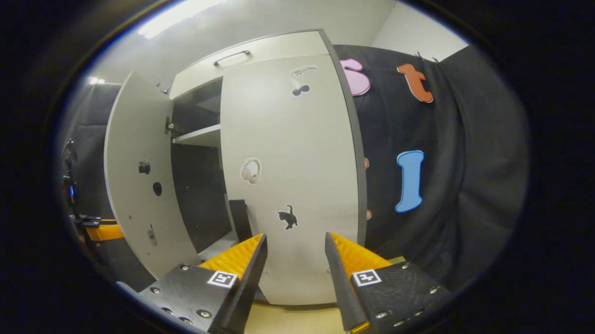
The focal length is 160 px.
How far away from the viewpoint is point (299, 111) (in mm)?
292

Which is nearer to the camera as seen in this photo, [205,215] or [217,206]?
[205,215]

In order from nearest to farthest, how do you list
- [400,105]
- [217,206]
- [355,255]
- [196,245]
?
[355,255], [196,245], [400,105], [217,206]

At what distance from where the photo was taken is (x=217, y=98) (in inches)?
18.87

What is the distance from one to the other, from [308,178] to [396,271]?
0.799ft

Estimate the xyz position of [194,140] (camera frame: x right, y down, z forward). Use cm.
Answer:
(-37.2, -11.3, 47.5)

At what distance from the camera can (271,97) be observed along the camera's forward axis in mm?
297

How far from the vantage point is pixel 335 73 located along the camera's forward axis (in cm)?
28.4

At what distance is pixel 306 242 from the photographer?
0.304 metres

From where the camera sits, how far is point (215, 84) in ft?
1.232

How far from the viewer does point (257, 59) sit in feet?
1.014

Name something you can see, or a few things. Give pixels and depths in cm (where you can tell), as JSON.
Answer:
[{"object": "light shelf", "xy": [197, 135], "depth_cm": 42.2}, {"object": "grey shoe cabinet", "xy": [255, 44]}]

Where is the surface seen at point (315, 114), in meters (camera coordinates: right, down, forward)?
(0.036, -0.115, 0.289)

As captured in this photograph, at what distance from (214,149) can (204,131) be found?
0.293 m

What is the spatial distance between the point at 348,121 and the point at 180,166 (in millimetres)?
564

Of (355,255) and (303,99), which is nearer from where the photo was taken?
(355,255)

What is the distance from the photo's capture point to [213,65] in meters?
0.343

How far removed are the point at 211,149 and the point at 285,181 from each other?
54.1 cm
